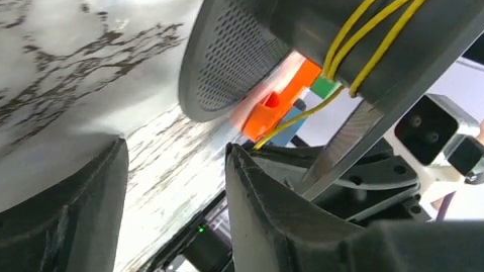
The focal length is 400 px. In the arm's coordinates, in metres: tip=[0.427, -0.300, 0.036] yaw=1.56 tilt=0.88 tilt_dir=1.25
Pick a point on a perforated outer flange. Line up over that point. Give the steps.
Perforated outer flange: pixel (232, 54)
Where the gripper would land: (142, 122)
Gap right in the picture: about 0.053 m
Gap up in the picture: about -0.010 m (as if seen from straight overhead; perspective puts the point's pixel above the landing spot)
Picture right, in the arm's axes = (cos(yaw), sin(yaw)) = (cos(1.56), sin(1.56)) = (0.011, 1.000)
Picture up, in the arm's axes = (-sin(yaw), cos(yaw)) = (-1.000, 0.011)
Move = gap right * picture right + gap up * picture up = 0.053 * (0.011, 1.000) + (-0.010) * (-1.000, 0.011) = (0.011, 0.053) m
Target = tip + move = (0.427, -0.300) + (0.011, 0.053) = (0.438, -0.247) m
Length of the move = sqrt(0.011^2 + 0.053^2) = 0.054 m
Lined up before the move (within 0.02 m)? 0.054 >= 0.02, so no
